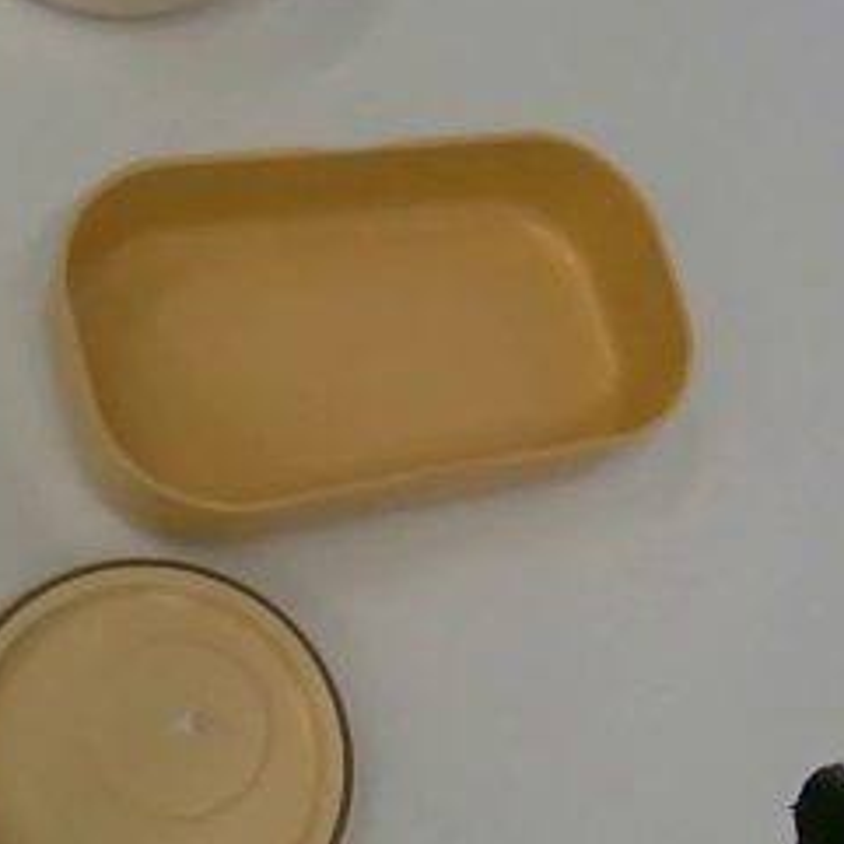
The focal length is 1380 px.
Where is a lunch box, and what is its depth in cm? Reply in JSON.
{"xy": [376, 439], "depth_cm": 41.9}
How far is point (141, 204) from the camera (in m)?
0.385
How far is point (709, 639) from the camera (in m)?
0.450
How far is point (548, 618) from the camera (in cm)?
43.0
